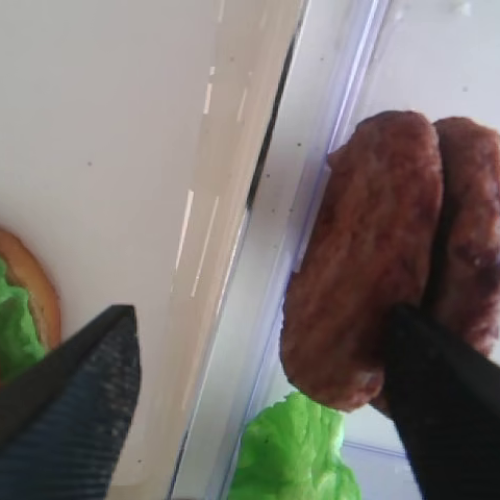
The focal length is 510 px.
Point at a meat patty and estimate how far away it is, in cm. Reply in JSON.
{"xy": [367, 263], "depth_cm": 12.1}
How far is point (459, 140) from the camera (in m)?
0.134
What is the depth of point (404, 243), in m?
0.117
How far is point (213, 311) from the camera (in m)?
0.219
